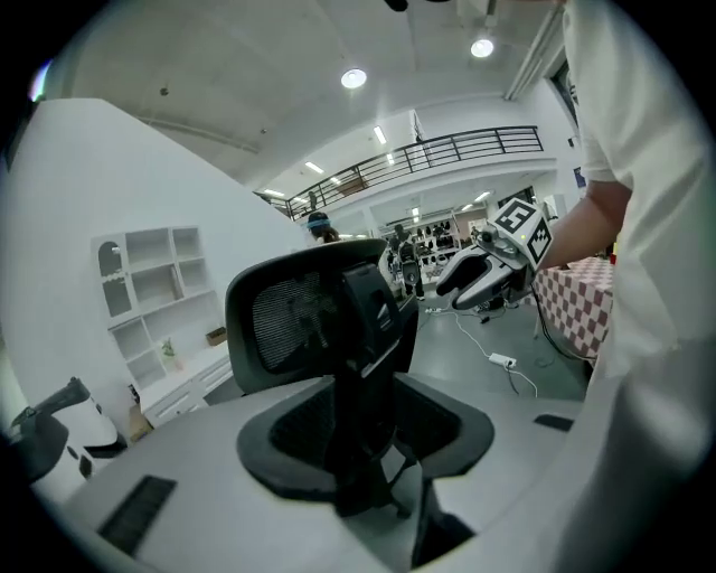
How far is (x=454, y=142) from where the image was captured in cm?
281.3

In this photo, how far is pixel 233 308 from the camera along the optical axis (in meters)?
0.170

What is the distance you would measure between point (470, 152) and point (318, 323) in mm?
4608

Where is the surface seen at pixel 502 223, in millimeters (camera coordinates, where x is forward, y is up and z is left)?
(227, 108, -241)

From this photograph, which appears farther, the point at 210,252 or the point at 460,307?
the point at 210,252

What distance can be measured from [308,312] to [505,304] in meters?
2.392

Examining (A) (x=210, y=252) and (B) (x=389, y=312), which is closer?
(B) (x=389, y=312)

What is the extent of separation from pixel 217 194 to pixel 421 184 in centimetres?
364.1

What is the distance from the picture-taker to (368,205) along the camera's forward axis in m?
3.770

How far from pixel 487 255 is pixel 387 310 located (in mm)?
210

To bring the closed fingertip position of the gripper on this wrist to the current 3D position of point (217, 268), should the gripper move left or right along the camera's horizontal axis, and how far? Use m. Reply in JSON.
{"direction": "left", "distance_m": 1.359}

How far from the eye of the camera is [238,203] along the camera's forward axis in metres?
1.644

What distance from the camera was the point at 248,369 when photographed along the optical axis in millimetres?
172

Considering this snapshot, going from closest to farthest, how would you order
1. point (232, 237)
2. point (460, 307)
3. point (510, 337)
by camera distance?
point (460, 307)
point (510, 337)
point (232, 237)

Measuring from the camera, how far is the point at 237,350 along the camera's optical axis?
6.80 inches

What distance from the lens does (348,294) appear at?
195 millimetres

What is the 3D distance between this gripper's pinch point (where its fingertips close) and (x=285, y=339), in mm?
141

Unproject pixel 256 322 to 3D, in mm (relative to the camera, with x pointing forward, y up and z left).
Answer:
(185, -44, 128)

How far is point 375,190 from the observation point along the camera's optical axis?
3.561 m

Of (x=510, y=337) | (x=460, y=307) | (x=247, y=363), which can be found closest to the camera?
(x=247, y=363)

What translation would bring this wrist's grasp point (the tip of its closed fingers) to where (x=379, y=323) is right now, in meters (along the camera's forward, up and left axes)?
(0.088, 0.009, -0.015)

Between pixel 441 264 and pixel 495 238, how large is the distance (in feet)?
13.611

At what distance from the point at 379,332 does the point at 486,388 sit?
1213 millimetres

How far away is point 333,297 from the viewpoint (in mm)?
214

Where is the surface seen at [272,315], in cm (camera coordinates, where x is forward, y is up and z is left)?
(19.3, -3.5, 11.0)

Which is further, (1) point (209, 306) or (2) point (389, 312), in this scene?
(1) point (209, 306)

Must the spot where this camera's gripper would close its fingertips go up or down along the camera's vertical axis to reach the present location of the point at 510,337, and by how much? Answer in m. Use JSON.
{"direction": "down", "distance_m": 0.400}
